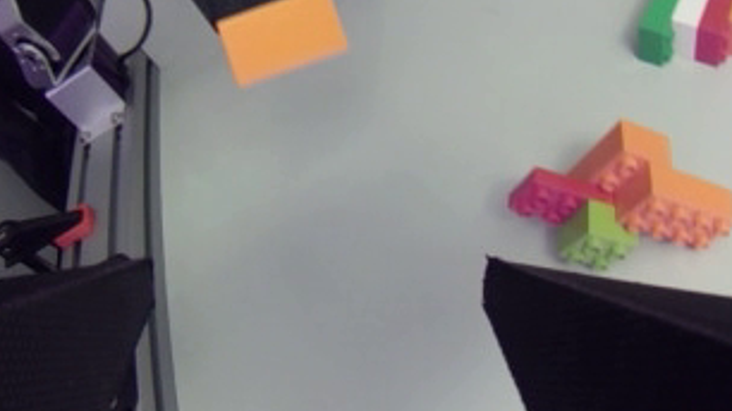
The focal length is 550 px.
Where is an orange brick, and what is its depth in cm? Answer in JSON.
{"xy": [281, 37], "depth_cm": 14.3}
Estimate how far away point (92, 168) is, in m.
0.45
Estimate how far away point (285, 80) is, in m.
0.47
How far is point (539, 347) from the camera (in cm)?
8.6
